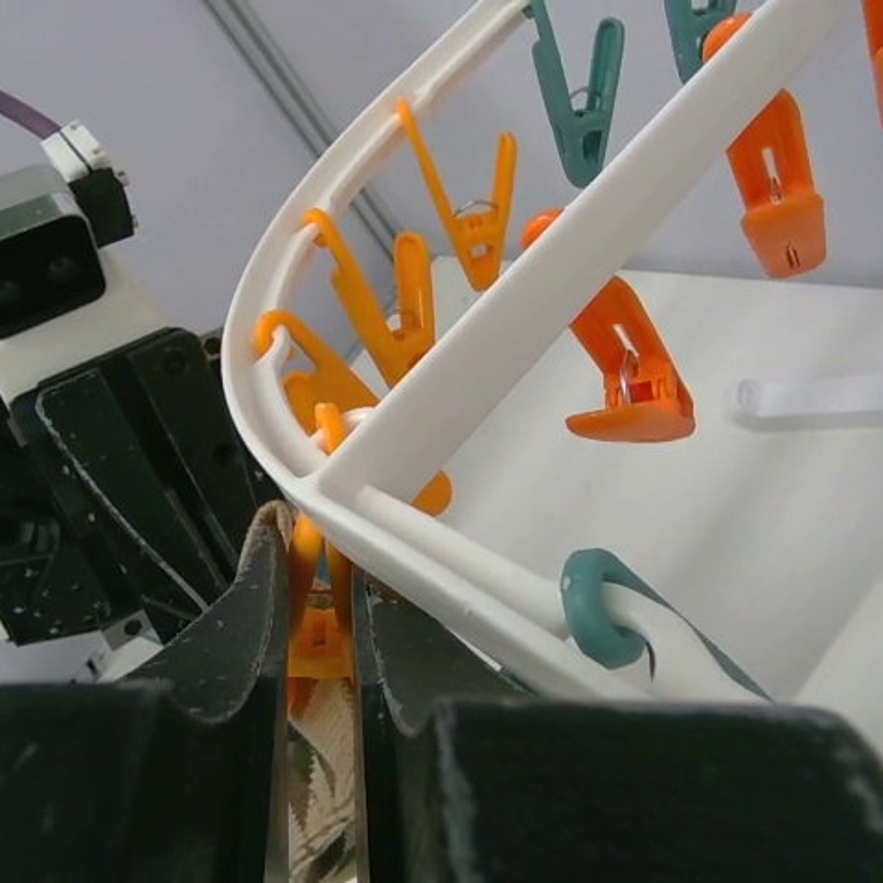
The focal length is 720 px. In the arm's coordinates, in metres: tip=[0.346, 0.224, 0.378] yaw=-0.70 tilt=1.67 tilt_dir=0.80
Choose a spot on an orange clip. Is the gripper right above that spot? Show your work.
Orange clip: pixel (782, 221)
Going straight down, the gripper lands at: (329, 545)
Gap right in the image ≈ 0.113 m
Gap up in the image ≈ 0.069 m
Image right, in the arm's axes = (cos(yaw), sin(yaw)) = (cos(-0.70), sin(-0.70)) = (0.765, -0.644)
Image up, in the arm's axes = (-sin(yaw), cos(yaw)) = (0.644, 0.765)
Move = gap right · image right + gap up · image up = 0.113 · (0.765, -0.644) + 0.069 · (0.644, 0.765) = (0.131, -0.020) m
Goal = tip + move = (0.346, 0.224) + (0.131, -0.020) = (0.477, 0.204) m
Length of the move = √(0.131² + (-0.020)²) = 0.133 m
Lined up (within 0.02 m)? 0.133 ≥ 0.02, so no
